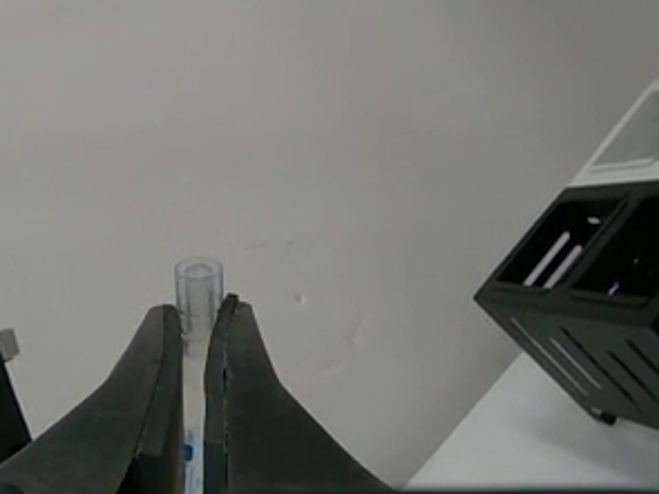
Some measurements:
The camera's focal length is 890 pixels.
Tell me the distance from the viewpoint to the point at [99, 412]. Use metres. 0.095
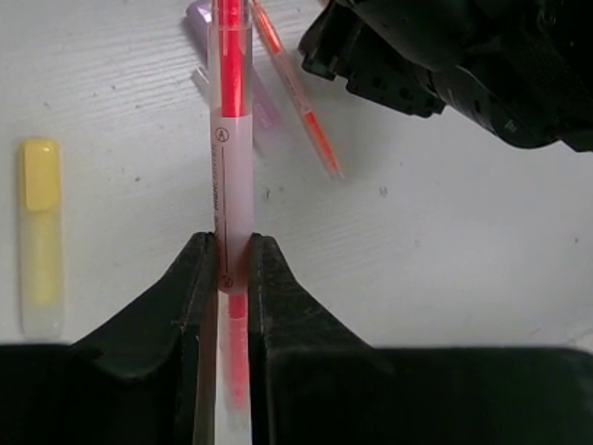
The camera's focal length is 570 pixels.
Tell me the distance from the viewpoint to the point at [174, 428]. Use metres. 0.057
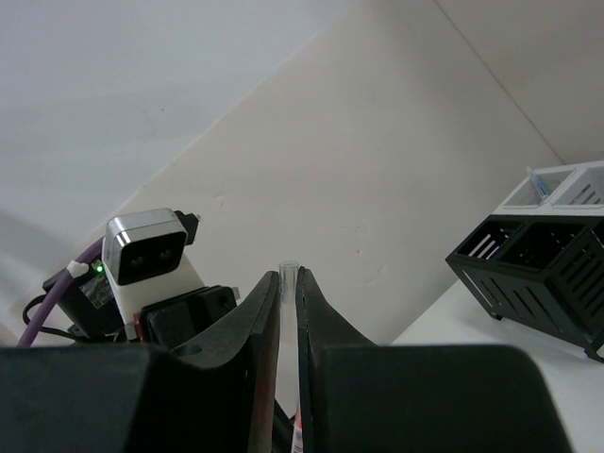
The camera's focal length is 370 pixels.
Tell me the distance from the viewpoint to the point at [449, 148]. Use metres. 0.772
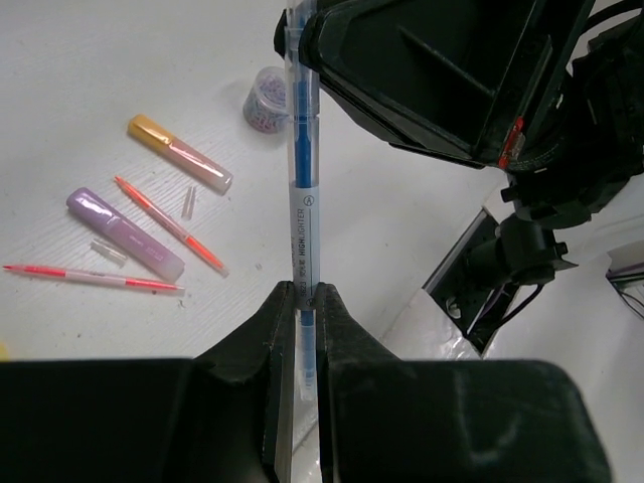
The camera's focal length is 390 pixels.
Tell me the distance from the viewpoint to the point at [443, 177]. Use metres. 0.614
